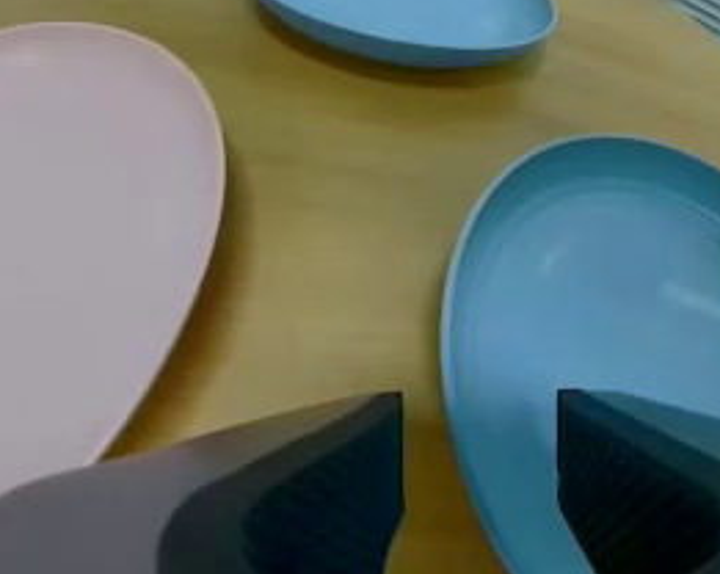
Question: What is the direct line distance between the spot at (464, 28) and the spot at (611, 462)? Use cm. Use a full sentence.
Answer: The estimated distance from the spot at (611, 462) to the spot at (464, 28) is 31.9cm.

Question: Which is farther out, the spot at (464, 28) or the spot at (611, 462)? Use a full sentence.
Answer: Between the spot at (464, 28) and the spot at (611, 462), the one lying at greater depth is the spot at (464, 28).

Question: Check whether the distance from the camera to the spot at (332, 299) exceeds 30cm.
Answer: no

Question: Tell me which of the spot at (511, 354) and the spot at (431, 227) is more distant from the lens. Use a full sentence.
Answer: Comparing how far the spot at (511, 354) and the spot at (431, 227) are from the camera, the farther is the spot at (431, 227).

Question: Distance of the spot at (241, 59) from camera < 18cm?
Answer: no

Question: How far does the spot at (525, 211) lie from the point of view of this shot? Use cm. Use a full sentence.
Answer: From the viewpoint of this photo, the spot at (525, 211) is 14.1cm away.

